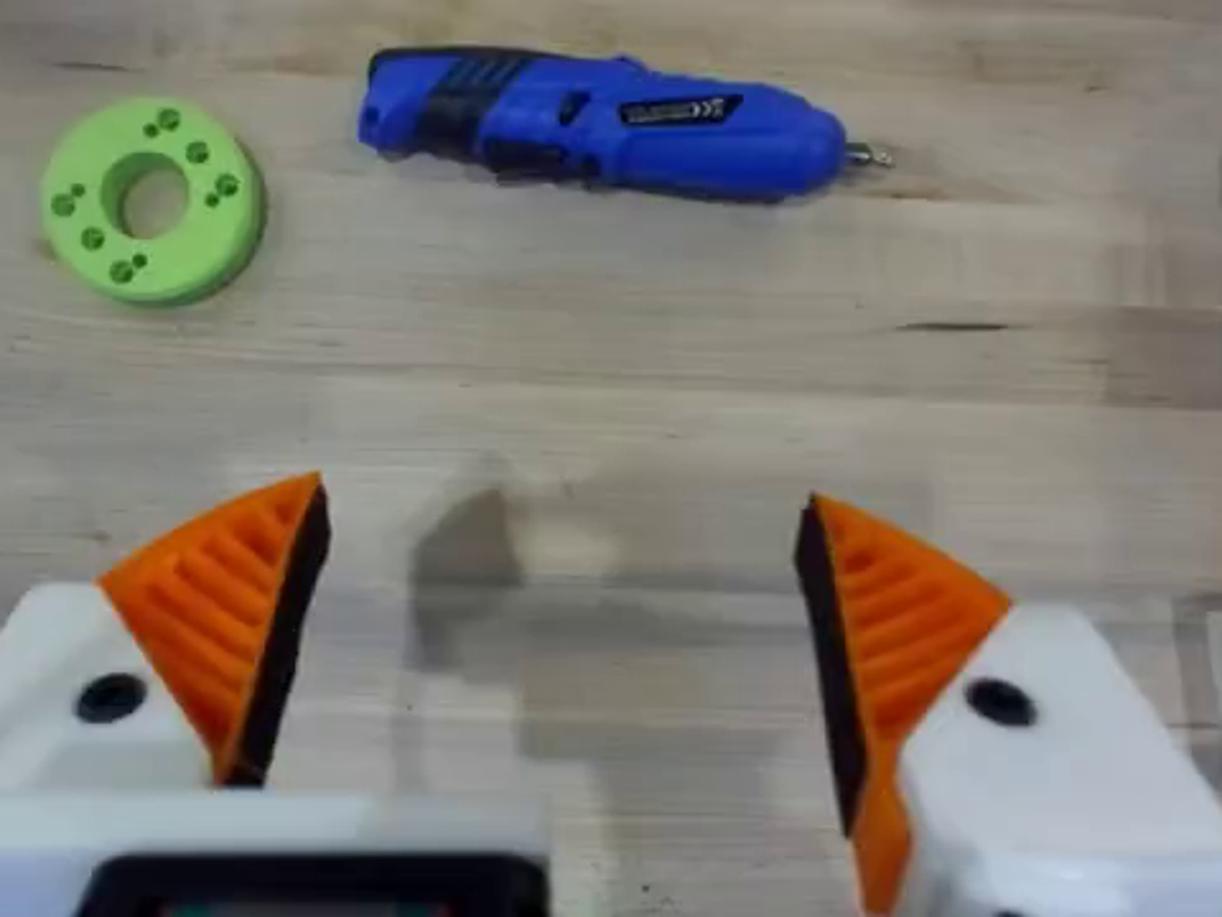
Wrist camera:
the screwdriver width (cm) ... 5.2
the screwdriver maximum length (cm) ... 23.1
